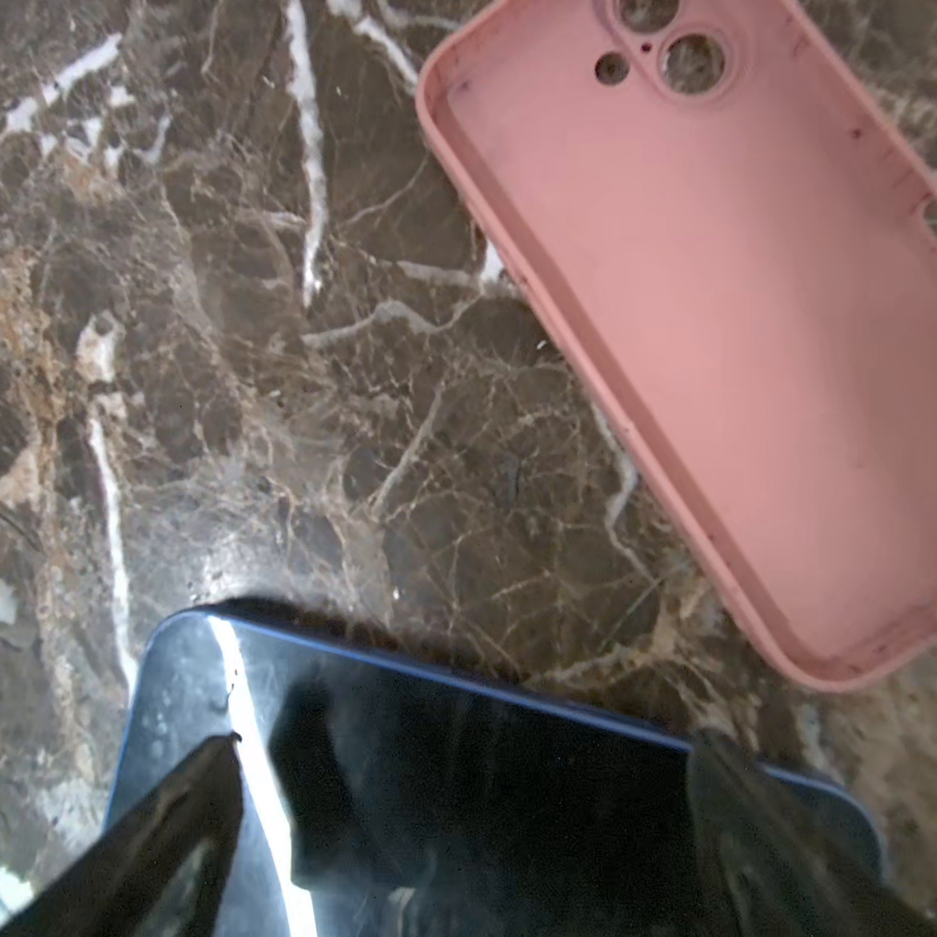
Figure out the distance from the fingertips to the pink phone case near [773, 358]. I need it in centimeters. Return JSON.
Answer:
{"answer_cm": 9.8}
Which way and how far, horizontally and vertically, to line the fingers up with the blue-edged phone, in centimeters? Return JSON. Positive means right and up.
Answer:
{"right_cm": 0.5, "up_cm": -1.8}
